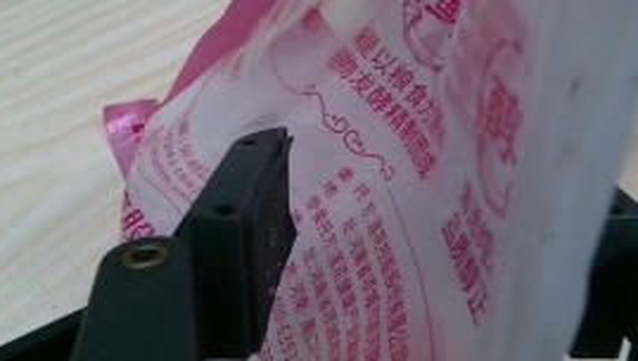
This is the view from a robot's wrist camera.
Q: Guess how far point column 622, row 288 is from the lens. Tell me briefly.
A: Point column 622, row 288 sits about 2.9 in away.
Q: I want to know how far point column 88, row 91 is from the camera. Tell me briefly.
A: 7.7 in from the camera.
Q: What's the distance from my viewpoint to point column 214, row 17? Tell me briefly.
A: 8.7 in, roughly.
